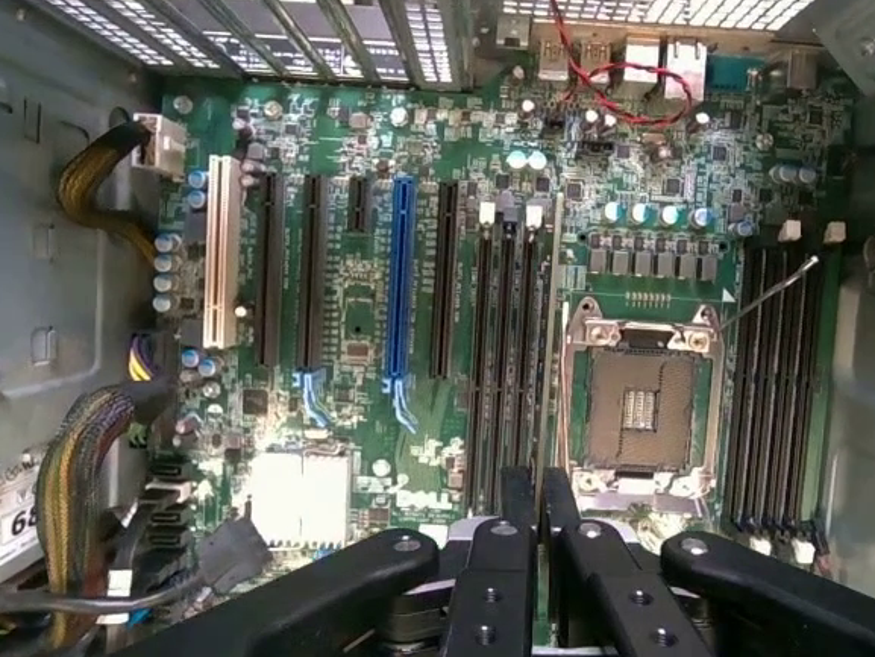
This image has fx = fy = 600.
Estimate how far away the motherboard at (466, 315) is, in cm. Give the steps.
Physical size ~ 31.3 cm
Edges: (168, 329), (834, 299)
Size in pixels = sqrt((834 - 168)**2 + (329 - 299)**2) = 667 px
Depth = focal length * physical size / size in pixels = 600 * 31.3 / 667 = 28.2 cm
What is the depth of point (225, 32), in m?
0.22
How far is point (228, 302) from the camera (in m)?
0.27
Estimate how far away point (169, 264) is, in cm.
26.7
